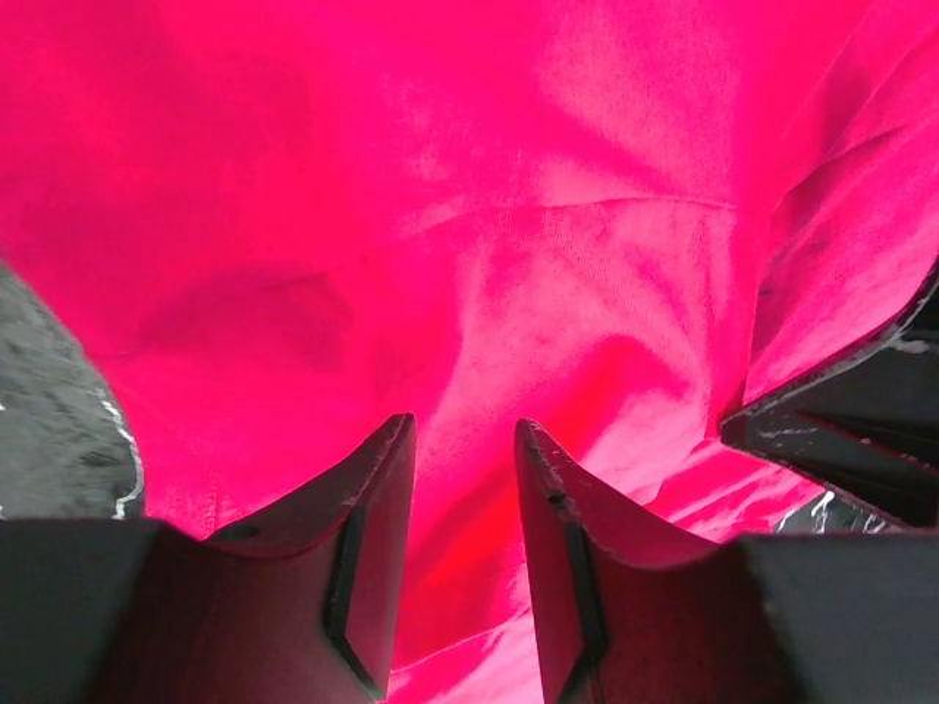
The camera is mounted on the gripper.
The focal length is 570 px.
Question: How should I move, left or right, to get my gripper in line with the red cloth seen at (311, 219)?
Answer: left

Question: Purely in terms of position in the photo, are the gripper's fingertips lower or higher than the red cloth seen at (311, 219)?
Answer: lower

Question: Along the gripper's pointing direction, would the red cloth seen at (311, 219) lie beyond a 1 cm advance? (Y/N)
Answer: Y

